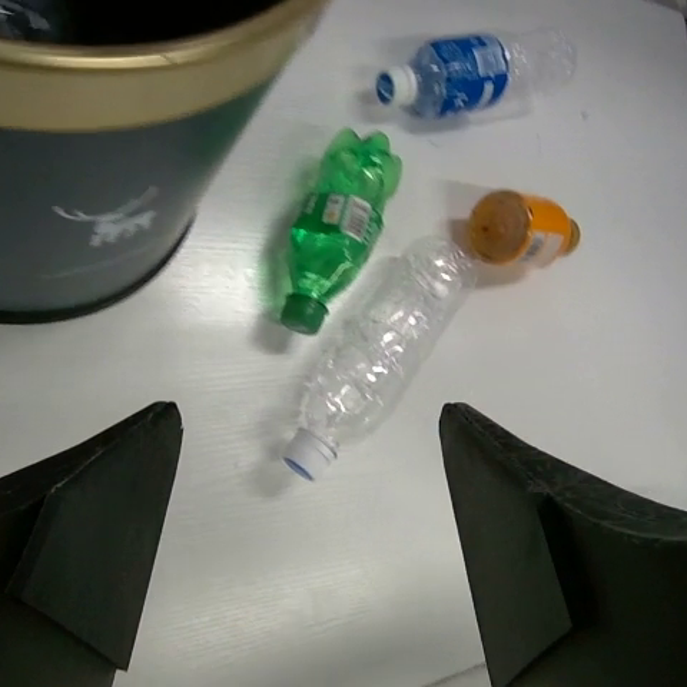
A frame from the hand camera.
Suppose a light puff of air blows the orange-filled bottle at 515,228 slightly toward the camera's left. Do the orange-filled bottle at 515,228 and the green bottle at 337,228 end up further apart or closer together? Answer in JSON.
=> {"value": "closer together"}
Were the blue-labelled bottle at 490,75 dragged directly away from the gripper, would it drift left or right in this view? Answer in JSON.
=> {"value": "right"}
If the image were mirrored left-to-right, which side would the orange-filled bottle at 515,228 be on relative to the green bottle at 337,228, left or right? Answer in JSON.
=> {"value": "left"}
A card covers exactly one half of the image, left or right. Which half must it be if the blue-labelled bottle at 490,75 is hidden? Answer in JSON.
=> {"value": "right"}
